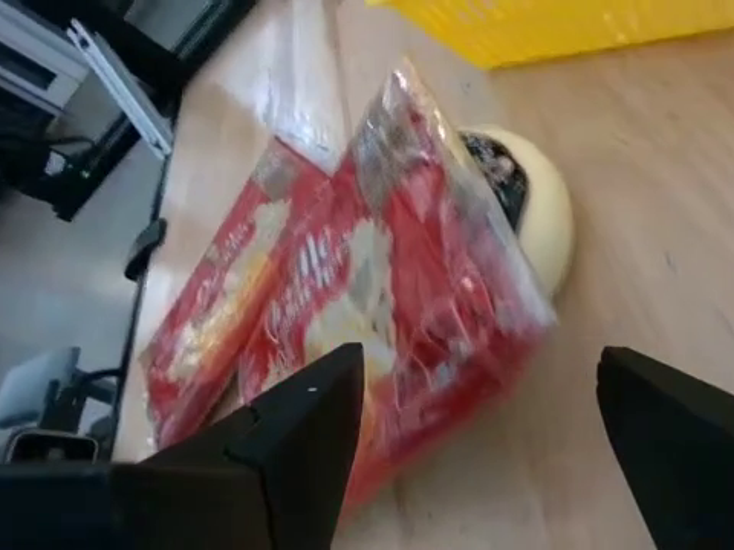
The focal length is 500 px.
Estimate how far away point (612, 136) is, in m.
0.160
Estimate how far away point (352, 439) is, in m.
0.097
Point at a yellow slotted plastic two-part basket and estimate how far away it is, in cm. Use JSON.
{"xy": [500, 32], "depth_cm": 17.9}
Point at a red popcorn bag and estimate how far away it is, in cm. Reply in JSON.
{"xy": [199, 341], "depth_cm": 25.8}
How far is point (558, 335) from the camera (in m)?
0.145
